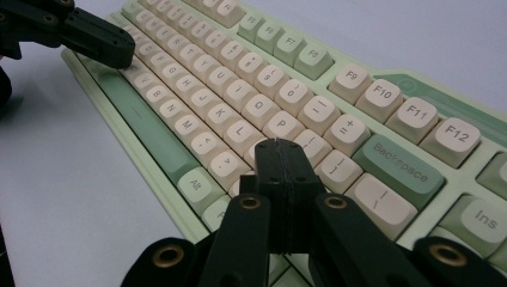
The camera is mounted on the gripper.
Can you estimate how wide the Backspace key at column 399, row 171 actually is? Around 18 millimeters
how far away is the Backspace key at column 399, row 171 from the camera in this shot Around 116 millimeters
